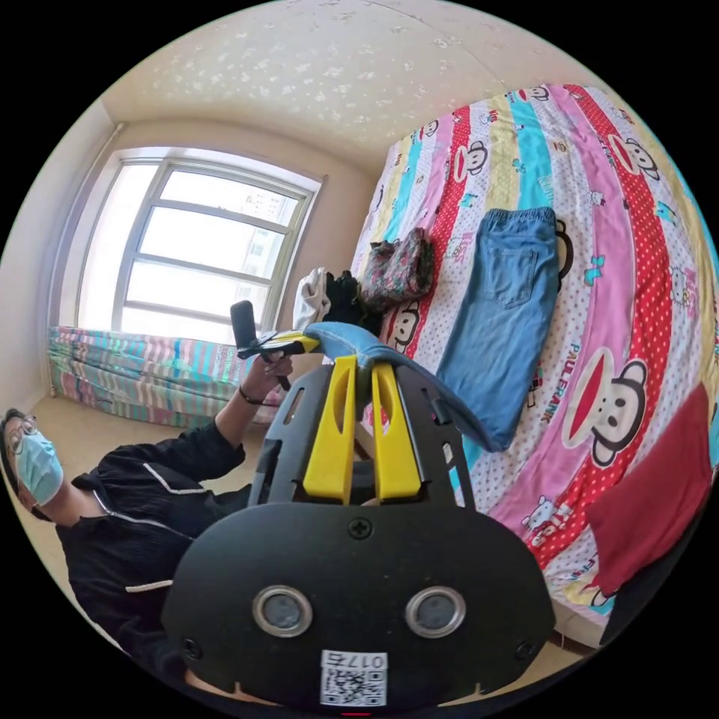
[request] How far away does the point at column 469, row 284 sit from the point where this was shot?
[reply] 490 mm.
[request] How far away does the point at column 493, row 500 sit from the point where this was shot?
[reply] 355 mm.
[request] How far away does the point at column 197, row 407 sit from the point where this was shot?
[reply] 1149 mm.
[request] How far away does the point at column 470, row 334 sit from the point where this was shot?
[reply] 495 mm.
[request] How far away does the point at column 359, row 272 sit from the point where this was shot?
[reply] 963 mm.
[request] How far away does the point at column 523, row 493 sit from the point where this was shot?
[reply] 311 mm.
